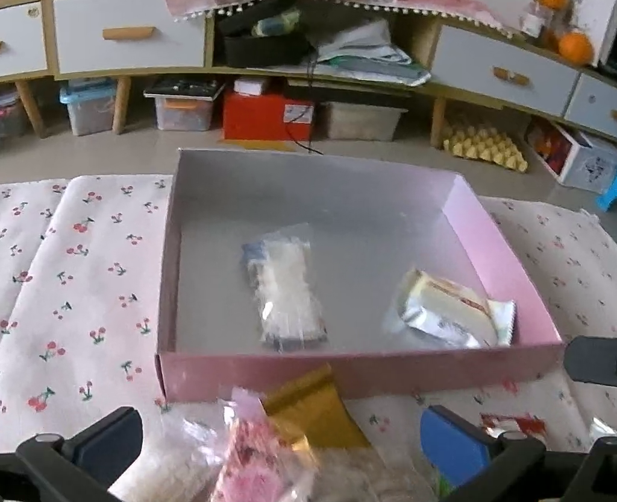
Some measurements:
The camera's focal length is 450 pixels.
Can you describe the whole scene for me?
An open box with pink sides sits on a white cloth printed with cherries, with two packets inside it and several more wrapped items in front of it. Dark gripper fingers reach in from the bottom of the view. Behind the cloth is a low cabinet with pale drawers, with storage boxes and an egg carton on the floor beneath it.
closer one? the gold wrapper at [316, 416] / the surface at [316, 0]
The nearer to the camera, of the gold wrapper at [316, 416] and the surface at [316, 0], is the gold wrapper at [316, 416].
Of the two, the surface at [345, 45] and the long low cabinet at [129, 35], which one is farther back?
Between the surface at [345, 45] and the long low cabinet at [129, 35], the object deeper in the scene is the surface at [345, 45].
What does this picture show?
It shows a gripper in front of an open pink box holding two packets, with more packets lying on a cherry-print cloth.
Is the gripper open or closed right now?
The gripper is open.
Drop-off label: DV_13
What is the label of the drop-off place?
DV_13
